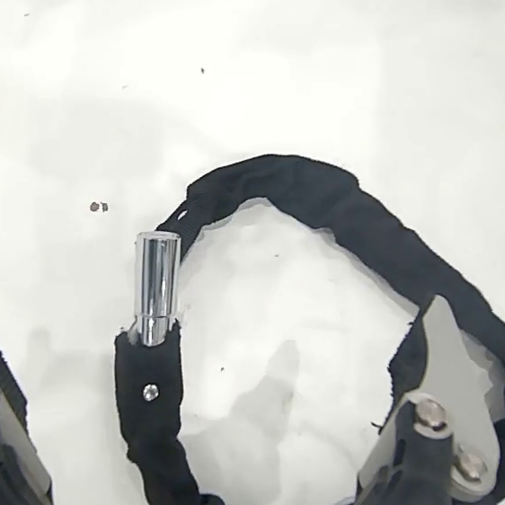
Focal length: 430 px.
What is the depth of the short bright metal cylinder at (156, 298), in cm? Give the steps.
Real span: about 4.9 cm
Endpoints: (155, 345), (159, 230)
Span in pixels = sqrt((159 - 155)^2 + (345 - 230)^2) = 115 px
Distance = focal length * real span / span in pixels = 430 * 4.9 / 115 = 18.3 cm
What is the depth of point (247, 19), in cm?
26.6
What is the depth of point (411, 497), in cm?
7.3
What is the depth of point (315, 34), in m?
0.268
